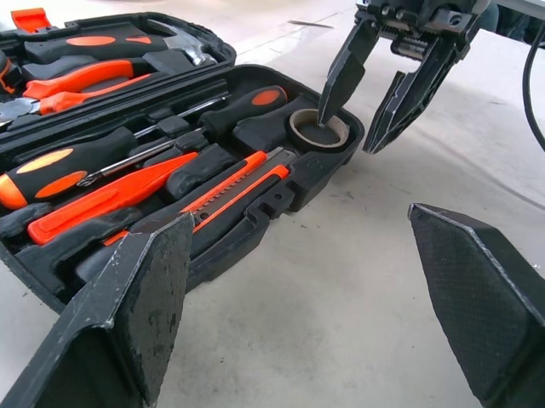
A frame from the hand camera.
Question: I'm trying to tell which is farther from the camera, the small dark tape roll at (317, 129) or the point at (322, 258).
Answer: small dark tape roll at (317, 129)

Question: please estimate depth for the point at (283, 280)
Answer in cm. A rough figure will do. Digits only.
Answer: 19

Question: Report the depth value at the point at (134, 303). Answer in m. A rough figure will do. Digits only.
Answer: 0.06

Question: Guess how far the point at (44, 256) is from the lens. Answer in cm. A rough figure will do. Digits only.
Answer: 16

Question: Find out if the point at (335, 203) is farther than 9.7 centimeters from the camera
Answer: Yes

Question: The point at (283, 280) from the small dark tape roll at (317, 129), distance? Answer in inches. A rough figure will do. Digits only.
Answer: 5

